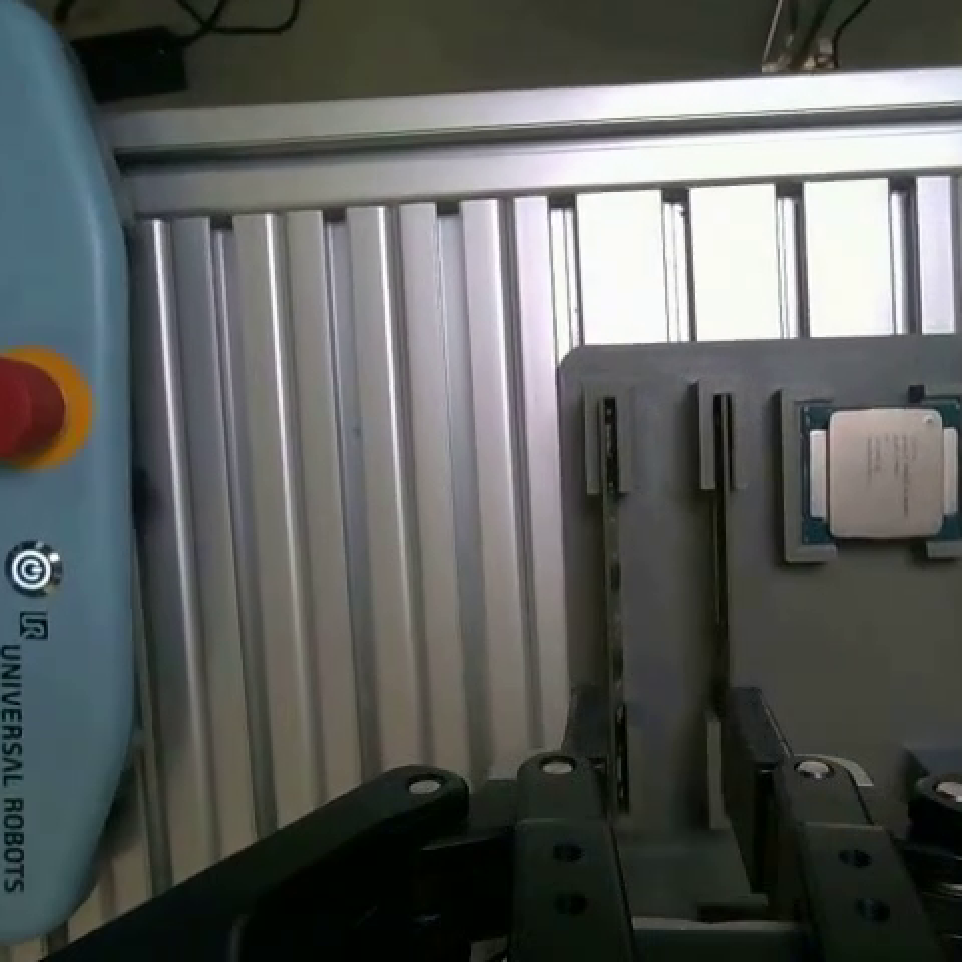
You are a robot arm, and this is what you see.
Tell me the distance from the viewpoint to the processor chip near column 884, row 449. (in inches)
10.1 inches.
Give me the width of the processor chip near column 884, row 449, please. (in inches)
1.5 inches.
